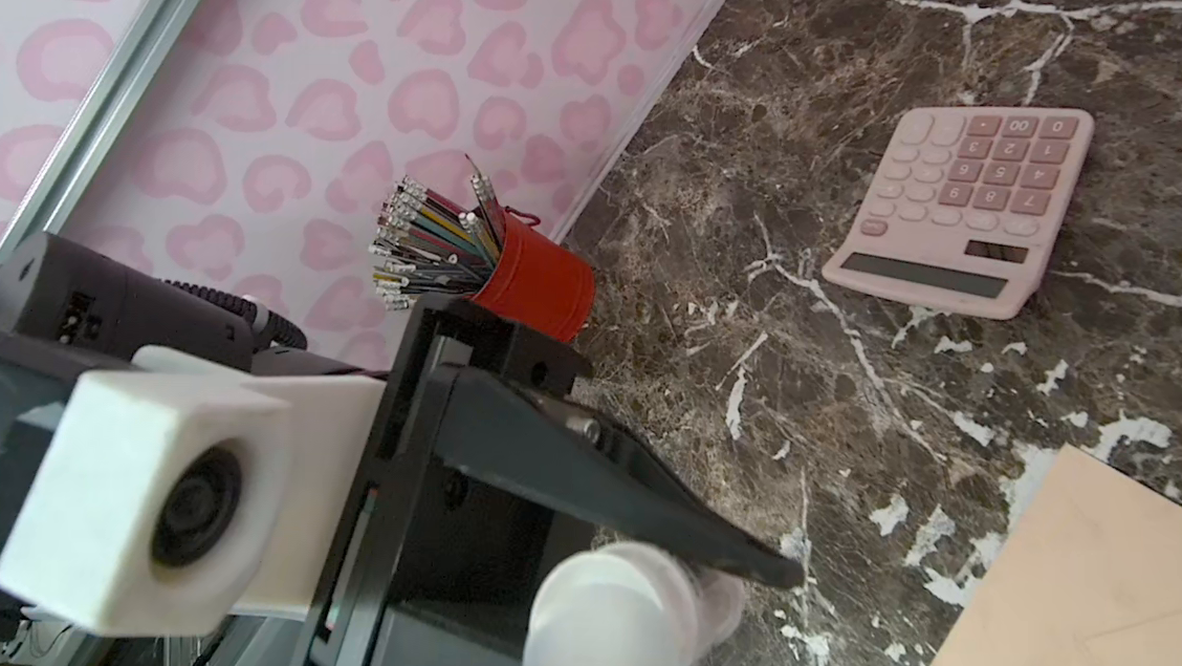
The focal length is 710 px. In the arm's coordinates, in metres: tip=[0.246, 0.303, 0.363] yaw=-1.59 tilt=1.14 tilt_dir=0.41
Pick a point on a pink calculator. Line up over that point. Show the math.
Pink calculator: pixel (973, 184)
Going straight down, the gripper lands at: (606, 648)
Gap right in the image ≈ 0.004 m
Gap up in the image ≈ 0.241 m
Image right, in the arm's axes = (cos(yaw), sin(yaw)) = (cos(-1.59), sin(-1.59)) = (-0.019, -1.000)
Image up, in the arm's axes = (-sin(yaw), cos(yaw)) = (1.000, -0.019)
Move = gap right × image right + gap up × image up = 0.004 × (-0.019, -1.000) + 0.241 × (1.000, -0.019) = (0.241, -0.009) m
Target = tip + move = (0.246, 0.303) + (0.241, -0.009) = (0.487, 0.294) m
Distance to move = √(0.241² + (-0.009)²) = 0.241 m
Lined up before moving (within 0.02 m)? 0.241 ≥ 0.02, so no
